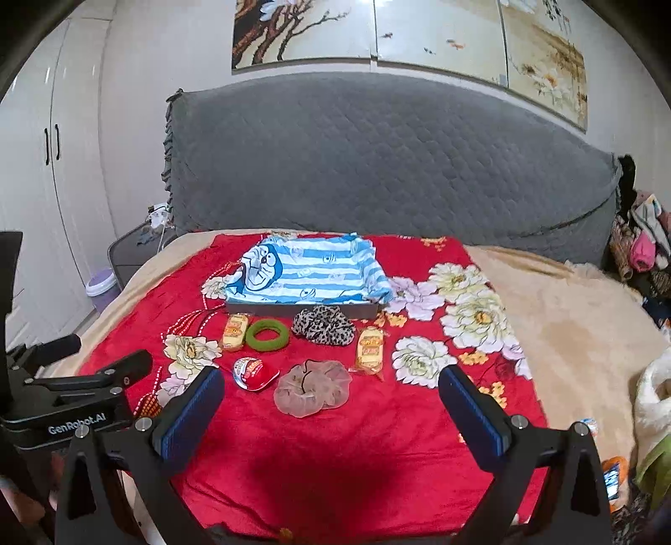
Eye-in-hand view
Prompt: Pick the farther one: the point at column 540, row 227 or the point at column 228, row 330.
Response: The point at column 540, row 227 is farther.

Prompt: Please report the distance between the lens and the blue striped cartoon cloth.
Response: 62.2 cm, roughly.

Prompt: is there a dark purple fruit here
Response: no

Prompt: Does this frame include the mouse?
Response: no

